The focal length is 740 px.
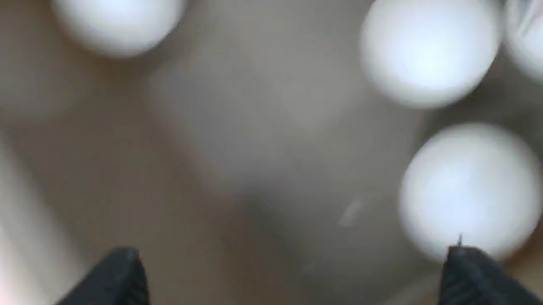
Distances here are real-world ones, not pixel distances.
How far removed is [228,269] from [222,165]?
39 mm

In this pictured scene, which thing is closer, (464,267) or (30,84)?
(464,267)

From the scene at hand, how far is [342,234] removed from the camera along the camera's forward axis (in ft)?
0.812

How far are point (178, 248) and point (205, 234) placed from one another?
0.019m

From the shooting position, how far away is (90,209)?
194mm

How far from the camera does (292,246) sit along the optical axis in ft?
0.821

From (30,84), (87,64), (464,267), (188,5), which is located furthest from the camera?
(188,5)

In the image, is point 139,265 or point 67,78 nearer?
point 139,265

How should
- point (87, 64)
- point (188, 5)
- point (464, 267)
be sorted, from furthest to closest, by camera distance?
1. point (188, 5)
2. point (87, 64)
3. point (464, 267)

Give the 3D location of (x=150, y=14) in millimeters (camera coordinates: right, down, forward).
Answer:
(-39, -45, 239)

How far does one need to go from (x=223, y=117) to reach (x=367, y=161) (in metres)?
0.052

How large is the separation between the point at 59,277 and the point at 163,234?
0.048 m

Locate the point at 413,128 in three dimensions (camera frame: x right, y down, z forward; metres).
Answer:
(0.047, -0.008, 0.244)

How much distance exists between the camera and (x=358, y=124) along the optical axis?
248 millimetres

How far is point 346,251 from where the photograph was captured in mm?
247

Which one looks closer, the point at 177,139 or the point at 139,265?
the point at 139,265

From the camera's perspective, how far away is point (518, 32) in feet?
0.689

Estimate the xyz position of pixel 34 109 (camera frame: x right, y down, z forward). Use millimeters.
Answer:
(-64, -12, 200)

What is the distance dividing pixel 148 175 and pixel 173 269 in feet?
0.111

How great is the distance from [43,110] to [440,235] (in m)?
0.115

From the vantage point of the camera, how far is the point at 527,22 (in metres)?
0.207

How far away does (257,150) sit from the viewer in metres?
0.254

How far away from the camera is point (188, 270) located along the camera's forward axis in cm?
21.6
